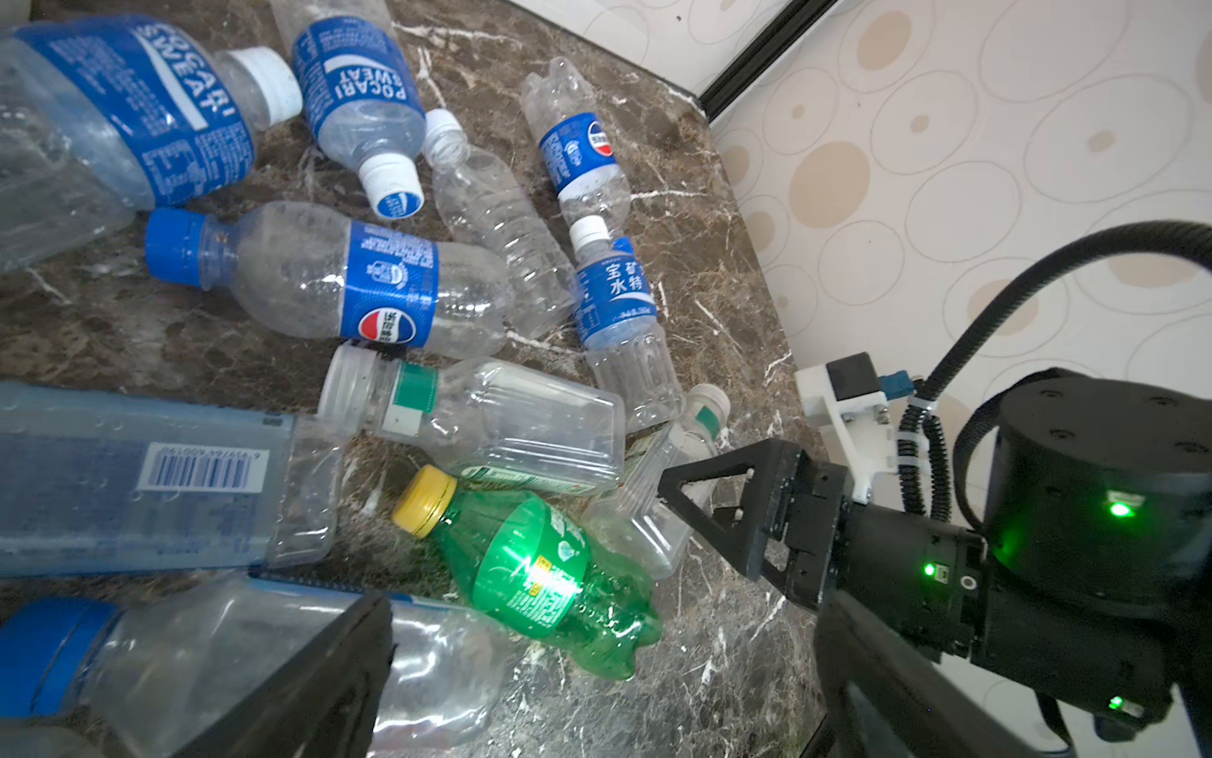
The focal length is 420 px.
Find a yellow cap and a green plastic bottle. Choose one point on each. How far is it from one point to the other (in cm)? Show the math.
Yellow cap: at (423, 503), depth ≈ 20.1 cm
Green plastic bottle: at (536, 572), depth ≈ 20.9 cm
Offset in the image plane ≈ 6.3 cm
Depth offset = 20.9 − 20.1 = 0.8 cm
Distance = √(offset in the image plane² + depth offset²) = √(6.3² + 0.8²) = 6.4 cm
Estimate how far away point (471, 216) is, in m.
0.278
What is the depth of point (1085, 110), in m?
0.410
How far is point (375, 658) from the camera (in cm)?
8.8
